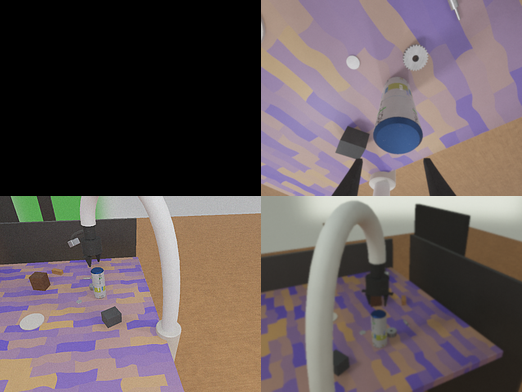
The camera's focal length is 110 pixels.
Query: camera to the coin at 353,62 distance pls
[a] 21.2 cm
[b] 11.7 cm
Result: [a] 21.2 cm
Query: Work out how far the plug at 454,6 is from the camera's viewpoint.
[a] 46.7 cm
[b] 79.0 cm
[c] 16.3 cm
[d] 27.6 cm
Result: [c] 16.3 cm
Query: Distance from camera to the can at 397,119: does it exceed 20 cm?
[a] Yes
[b] No
Result: [b] No
Query: Between point 277,173 and the can at 397,119, how far is it?
[a] 86.6 cm
[b] 207.3 cm
[c] 134.0 cm
[d] 56.0 cm
Result: [d] 56.0 cm
